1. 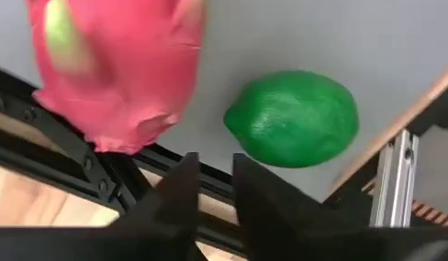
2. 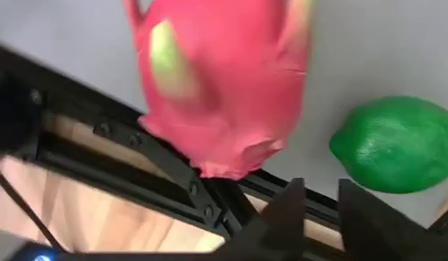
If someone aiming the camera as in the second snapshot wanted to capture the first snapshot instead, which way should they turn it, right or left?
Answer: right
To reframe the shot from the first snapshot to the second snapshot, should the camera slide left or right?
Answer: left
